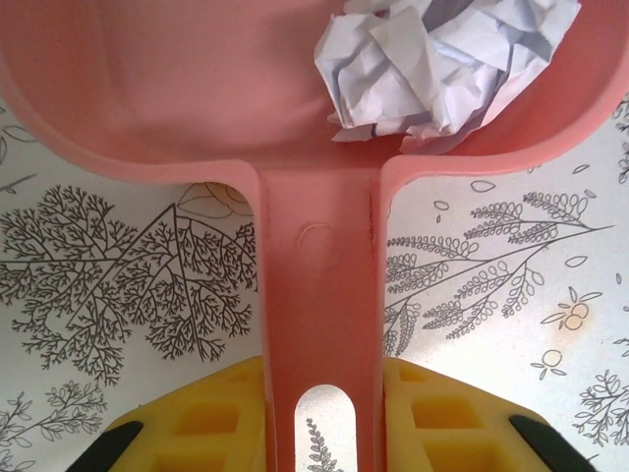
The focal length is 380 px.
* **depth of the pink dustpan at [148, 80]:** 4.2 inches
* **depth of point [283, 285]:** 3.0 inches
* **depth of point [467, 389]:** 2.9 inches
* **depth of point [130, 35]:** 4.1 inches
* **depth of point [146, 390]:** 4.6 inches
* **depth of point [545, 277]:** 4.5 inches
